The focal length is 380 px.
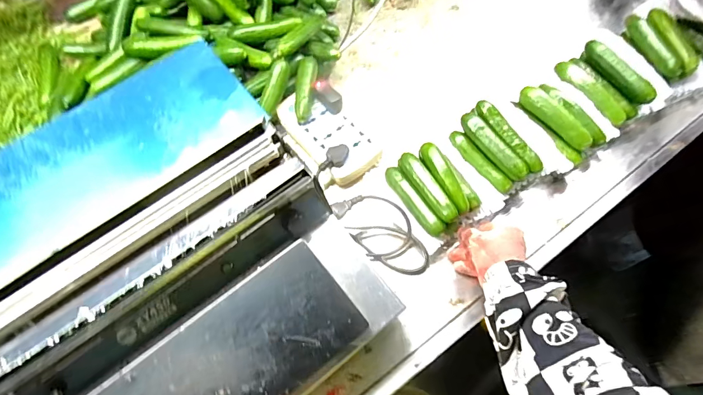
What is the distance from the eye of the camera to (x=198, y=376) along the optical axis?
39.1 cm

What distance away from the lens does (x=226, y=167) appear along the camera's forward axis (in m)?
0.438

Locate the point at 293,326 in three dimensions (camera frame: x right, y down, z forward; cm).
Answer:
(-6.3, 13.9, 41.3)

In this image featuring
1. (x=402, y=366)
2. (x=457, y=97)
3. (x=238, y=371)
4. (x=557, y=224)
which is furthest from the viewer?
(x=457, y=97)

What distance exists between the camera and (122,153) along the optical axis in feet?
1.457

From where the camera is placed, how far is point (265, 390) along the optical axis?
38.7 centimetres

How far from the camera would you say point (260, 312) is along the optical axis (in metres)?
0.413

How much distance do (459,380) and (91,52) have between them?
887 millimetres

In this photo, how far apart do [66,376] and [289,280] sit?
242 mm

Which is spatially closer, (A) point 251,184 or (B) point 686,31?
(A) point 251,184

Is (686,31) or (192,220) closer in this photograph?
(192,220)

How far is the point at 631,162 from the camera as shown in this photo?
61.4cm

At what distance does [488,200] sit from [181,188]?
1.352 ft

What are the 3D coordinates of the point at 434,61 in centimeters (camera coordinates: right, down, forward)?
(15.2, -24.8, 69.7)

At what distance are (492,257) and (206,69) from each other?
0.425 metres

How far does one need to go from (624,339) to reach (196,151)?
1.421m

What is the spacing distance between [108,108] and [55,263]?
0.198 m

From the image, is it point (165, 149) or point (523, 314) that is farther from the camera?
point (165, 149)

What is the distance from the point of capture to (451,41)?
73.0cm

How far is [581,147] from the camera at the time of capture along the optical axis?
0.563m

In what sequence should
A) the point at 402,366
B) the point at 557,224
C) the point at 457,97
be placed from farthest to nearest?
the point at 457,97 > the point at 557,224 > the point at 402,366

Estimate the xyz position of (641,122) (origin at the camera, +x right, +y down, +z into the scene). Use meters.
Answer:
(0.481, -0.124, 0.634)

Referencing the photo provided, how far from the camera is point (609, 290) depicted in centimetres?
125.2
